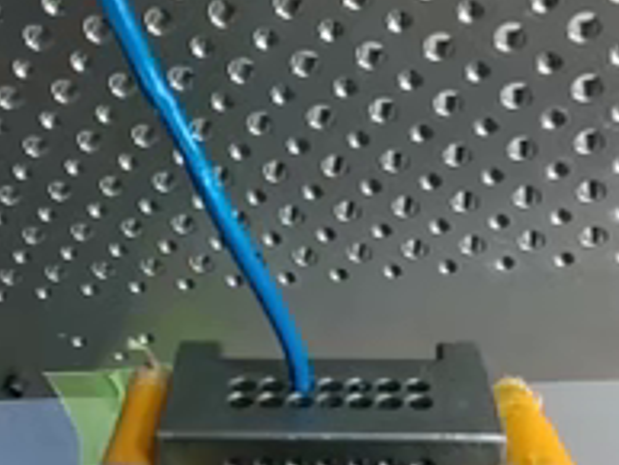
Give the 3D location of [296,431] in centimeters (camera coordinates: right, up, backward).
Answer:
(-0.2, -2.4, -11.5)

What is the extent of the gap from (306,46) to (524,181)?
0.273ft

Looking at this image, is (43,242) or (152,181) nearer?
(152,181)

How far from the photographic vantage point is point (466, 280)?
0.34 m

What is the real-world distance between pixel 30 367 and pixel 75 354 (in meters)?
0.03

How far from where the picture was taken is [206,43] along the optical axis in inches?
11.65

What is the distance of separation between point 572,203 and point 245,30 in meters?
0.12

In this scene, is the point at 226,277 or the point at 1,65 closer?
the point at 1,65

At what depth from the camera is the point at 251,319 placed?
1.236 feet

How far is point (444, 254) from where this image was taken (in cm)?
33.8

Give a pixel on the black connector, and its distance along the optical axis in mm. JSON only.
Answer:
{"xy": [325, 415], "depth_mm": 117}

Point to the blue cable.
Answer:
[165,107]

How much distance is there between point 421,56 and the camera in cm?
28.4

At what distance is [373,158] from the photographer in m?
0.31

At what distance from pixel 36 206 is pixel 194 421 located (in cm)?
25.1

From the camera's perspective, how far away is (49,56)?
0.30 meters

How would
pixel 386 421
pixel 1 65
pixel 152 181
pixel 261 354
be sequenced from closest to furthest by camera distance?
pixel 386 421 < pixel 1 65 < pixel 152 181 < pixel 261 354

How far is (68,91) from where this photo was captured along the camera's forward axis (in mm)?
315

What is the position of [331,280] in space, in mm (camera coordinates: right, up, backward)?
(8, -18, -355)
